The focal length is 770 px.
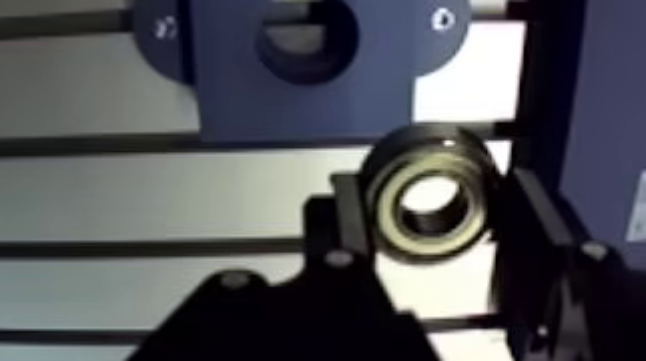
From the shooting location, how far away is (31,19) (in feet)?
0.882

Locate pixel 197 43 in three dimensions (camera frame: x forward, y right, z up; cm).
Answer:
(24.8, -4.1, 4.5)

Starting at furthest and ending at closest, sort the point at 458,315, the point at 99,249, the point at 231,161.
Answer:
the point at 458,315 > the point at 99,249 > the point at 231,161

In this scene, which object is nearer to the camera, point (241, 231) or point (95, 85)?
point (95, 85)

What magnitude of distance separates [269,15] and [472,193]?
0.125m

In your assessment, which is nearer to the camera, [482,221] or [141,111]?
[482,221]

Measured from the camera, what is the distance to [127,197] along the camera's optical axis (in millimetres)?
304

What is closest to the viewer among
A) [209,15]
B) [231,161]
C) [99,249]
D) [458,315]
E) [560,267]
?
[560,267]

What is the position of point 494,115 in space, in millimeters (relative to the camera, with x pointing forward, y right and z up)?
(296, 67, 25)

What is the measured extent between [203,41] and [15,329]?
0.590ft

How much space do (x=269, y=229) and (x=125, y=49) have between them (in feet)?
0.312

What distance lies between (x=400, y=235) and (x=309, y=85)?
94 millimetres

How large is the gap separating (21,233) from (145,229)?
5.5 cm

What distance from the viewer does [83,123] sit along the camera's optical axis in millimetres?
286

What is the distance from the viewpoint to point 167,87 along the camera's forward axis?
0.281 m

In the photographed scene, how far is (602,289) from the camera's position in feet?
0.407

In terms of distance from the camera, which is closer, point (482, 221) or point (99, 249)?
point (482, 221)

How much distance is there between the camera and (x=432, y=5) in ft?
0.864

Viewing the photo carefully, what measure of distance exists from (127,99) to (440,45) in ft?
0.385

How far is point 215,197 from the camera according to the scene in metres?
0.307

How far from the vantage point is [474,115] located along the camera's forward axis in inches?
11.63

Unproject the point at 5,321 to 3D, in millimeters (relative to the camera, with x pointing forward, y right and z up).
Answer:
(333, -147, -68)

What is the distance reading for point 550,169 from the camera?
28.2 centimetres
